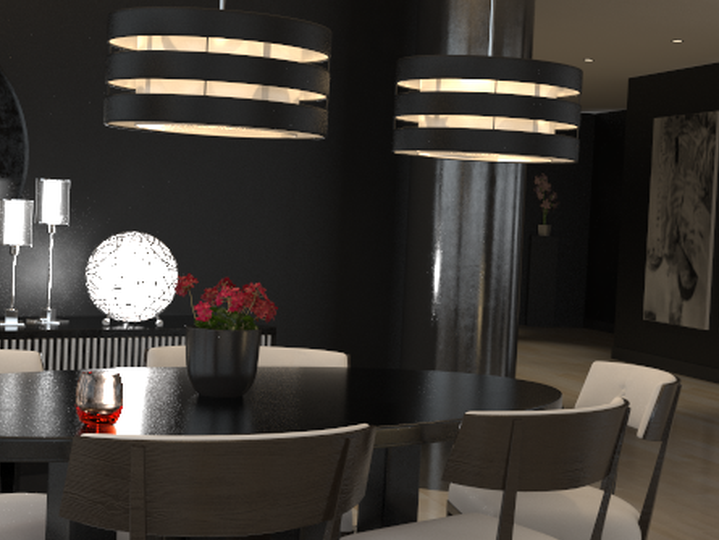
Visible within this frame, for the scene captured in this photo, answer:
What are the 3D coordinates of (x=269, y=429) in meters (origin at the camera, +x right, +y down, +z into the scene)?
(-0.19, 0.34, 3.03)

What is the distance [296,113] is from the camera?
335cm

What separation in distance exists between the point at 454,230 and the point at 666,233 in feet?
21.9

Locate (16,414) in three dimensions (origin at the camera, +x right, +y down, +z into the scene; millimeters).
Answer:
(-721, 307, 3104)

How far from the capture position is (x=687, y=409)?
9927mm

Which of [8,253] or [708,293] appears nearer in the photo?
[8,253]

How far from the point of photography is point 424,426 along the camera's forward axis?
3.22m

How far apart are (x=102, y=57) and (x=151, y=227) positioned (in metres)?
0.74

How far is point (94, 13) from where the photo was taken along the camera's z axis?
598cm

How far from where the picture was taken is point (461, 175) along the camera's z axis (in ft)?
21.3

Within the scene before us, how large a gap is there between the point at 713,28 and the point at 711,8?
2.88ft

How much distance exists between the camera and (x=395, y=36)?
6.96 meters

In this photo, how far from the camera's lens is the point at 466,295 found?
6493 mm

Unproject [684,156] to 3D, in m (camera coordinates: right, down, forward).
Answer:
(2.88, -1.01, 12.46)

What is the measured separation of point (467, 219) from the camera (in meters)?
6.48

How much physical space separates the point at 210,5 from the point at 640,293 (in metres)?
7.79

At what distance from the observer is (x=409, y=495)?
3.91 meters

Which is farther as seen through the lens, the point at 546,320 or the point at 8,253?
the point at 546,320

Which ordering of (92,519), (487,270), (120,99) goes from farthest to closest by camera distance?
(487,270) → (120,99) → (92,519)

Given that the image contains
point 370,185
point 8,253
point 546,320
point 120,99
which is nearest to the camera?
point 120,99

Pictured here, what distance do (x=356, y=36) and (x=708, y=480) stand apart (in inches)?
111

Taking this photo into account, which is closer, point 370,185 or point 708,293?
point 370,185

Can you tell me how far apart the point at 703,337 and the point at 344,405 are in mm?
9113
